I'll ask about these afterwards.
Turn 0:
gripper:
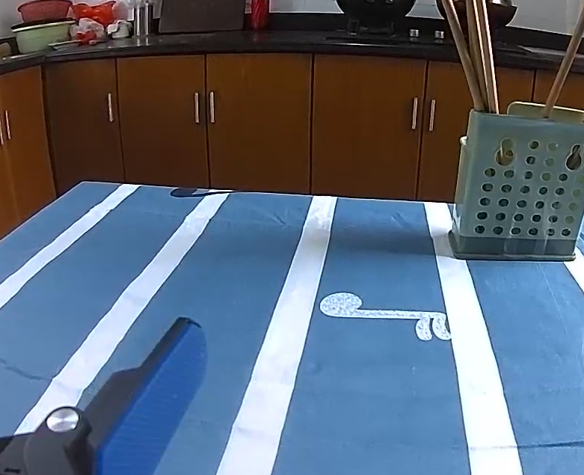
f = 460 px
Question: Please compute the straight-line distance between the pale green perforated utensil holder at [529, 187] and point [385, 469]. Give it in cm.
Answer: Roughly 28.0 cm

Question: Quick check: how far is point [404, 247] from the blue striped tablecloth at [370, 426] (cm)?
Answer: Roughly 22.4 cm

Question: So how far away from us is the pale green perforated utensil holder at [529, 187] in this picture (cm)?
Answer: Roughly 36.8 cm

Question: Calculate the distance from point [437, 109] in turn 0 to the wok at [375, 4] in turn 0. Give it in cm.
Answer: Roughly 43.8 cm

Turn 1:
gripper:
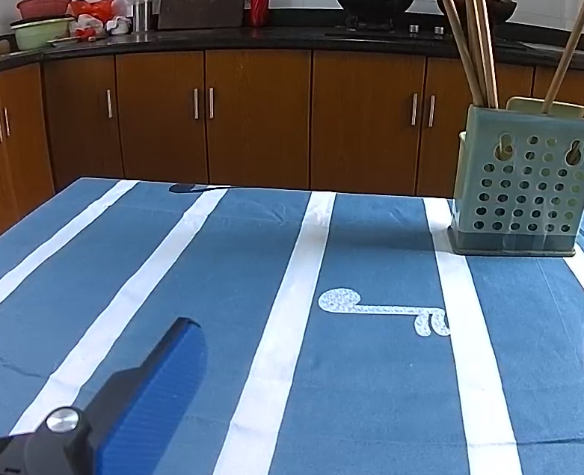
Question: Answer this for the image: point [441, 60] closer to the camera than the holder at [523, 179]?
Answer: No

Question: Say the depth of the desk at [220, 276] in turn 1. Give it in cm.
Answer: Roughly 38.8 cm

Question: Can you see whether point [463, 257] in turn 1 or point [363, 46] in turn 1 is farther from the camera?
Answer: Point [363, 46] in turn 1

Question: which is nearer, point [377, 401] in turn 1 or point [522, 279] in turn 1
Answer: Point [377, 401] in turn 1

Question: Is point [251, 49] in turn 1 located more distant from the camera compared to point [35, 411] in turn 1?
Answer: Yes

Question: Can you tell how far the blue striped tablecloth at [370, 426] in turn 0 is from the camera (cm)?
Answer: Roughly 24.4 cm

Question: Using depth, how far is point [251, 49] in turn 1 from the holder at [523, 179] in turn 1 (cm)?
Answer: Roughly 126.1 cm

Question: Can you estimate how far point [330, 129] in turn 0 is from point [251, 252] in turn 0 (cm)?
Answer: Roughly 115.8 cm

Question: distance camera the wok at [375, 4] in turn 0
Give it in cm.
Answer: Roughly 143.2 cm

